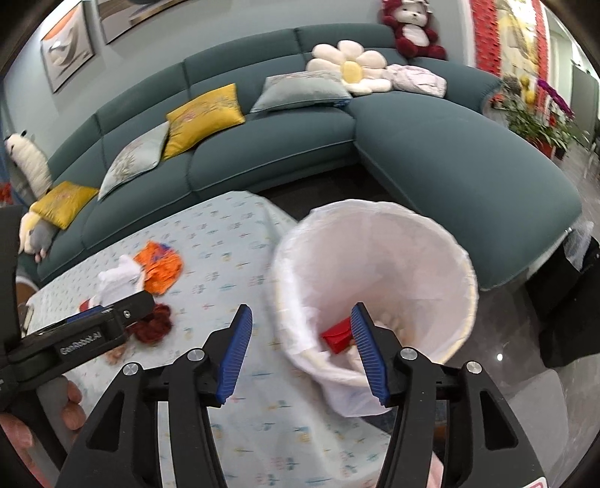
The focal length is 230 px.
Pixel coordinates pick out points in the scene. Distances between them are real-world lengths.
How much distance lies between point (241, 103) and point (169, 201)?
0.684m

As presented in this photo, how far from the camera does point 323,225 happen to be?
1.070 feet

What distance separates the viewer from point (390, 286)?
1.355 feet

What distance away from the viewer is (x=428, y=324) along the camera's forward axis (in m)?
0.318

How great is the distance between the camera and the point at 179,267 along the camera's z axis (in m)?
0.354

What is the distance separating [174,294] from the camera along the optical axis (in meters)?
0.327

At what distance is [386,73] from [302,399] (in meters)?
1.536

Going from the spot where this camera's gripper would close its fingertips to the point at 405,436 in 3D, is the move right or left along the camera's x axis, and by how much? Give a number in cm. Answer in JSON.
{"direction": "right", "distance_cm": 2.6}

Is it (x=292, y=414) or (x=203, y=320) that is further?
(x=203, y=320)

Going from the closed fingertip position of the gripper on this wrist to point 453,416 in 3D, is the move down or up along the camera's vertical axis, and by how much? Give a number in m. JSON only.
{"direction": "down", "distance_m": 0.022}

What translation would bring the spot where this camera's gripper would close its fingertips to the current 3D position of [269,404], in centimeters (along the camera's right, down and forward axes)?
(-3.5, 12.2, 7.6)

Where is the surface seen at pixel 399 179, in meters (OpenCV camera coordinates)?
(0.280, -0.209, 0.603)

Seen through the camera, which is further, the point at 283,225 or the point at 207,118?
the point at 207,118

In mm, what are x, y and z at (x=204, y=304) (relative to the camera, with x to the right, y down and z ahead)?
(-137, 73, 305)

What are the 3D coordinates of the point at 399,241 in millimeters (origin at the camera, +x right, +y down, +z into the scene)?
(155, -18, 345)

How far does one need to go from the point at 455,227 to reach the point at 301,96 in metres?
0.791

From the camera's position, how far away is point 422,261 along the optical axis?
33.2cm

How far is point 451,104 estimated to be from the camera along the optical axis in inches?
29.85

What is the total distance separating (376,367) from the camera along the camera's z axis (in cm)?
7.8

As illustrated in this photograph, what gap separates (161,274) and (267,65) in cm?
133.2

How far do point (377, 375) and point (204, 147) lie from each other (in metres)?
1.023

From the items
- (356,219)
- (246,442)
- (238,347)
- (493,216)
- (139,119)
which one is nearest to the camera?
(238,347)

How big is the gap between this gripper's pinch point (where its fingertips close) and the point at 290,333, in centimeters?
10.5

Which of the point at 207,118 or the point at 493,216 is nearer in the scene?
the point at 493,216

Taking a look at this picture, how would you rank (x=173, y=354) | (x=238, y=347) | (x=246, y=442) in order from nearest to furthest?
(x=238, y=347)
(x=246, y=442)
(x=173, y=354)

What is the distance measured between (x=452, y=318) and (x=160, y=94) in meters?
1.671

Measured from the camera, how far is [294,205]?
42.90 inches
